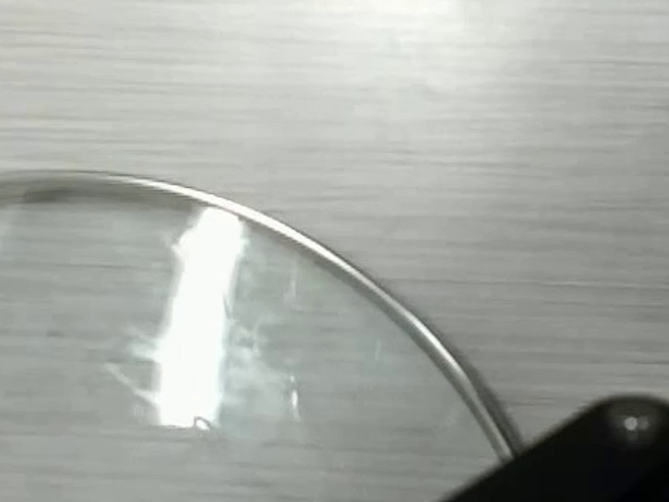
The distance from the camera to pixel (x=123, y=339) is 12 inches.
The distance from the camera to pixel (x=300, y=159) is 11 inches.
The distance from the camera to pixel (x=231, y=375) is 11 inches.
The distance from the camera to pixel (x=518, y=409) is 11 inches.
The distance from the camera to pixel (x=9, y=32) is 12 inches.
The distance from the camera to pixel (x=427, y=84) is 11 inches.
